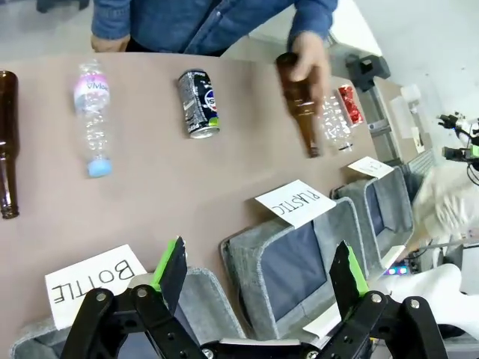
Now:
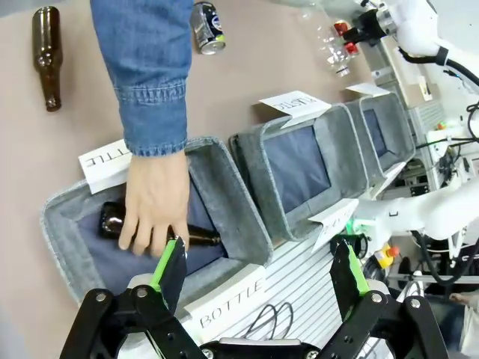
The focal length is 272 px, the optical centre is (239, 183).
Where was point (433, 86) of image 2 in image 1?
[426, 136]
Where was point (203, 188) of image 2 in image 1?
[188, 308]
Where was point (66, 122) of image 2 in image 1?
[27, 230]
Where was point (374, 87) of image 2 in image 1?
[377, 163]
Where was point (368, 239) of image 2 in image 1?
hidden
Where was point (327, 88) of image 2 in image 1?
[327, 167]
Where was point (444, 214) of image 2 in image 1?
[441, 298]
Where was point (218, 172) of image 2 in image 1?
[207, 297]
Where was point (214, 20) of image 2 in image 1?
[207, 96]
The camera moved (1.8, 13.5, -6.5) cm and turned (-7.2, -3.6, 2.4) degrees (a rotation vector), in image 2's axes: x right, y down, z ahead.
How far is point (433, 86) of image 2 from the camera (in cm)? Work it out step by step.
In image 1: (426, 136)
Lens distortion: too large to triangulate
Depth by eye ~ 191.7 cm
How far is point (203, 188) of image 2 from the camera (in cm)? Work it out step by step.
In image 1: (188, 308)
Lens distortion: too large to triangulate
Depth by eye ~ 46.9 cm
